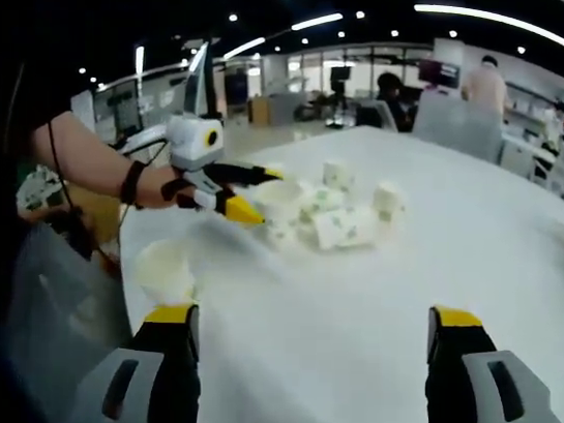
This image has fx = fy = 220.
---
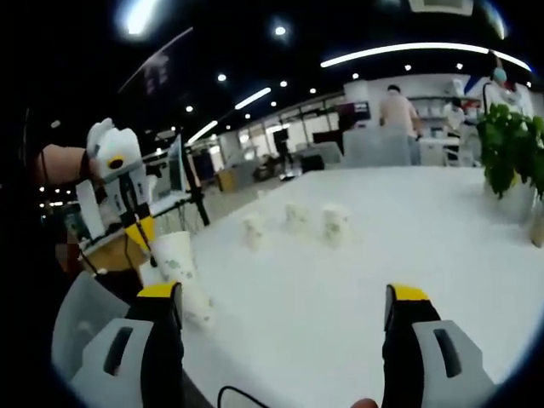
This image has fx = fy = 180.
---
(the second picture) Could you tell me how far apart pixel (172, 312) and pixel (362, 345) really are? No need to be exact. approximately 0.21 m
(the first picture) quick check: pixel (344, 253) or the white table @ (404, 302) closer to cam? the white table @ (404, 302)
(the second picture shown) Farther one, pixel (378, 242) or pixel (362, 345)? pixel (378, 242)
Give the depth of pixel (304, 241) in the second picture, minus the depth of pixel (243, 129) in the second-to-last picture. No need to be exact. -4.73 m
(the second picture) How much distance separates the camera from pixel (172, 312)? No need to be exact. approximately 0.07 m
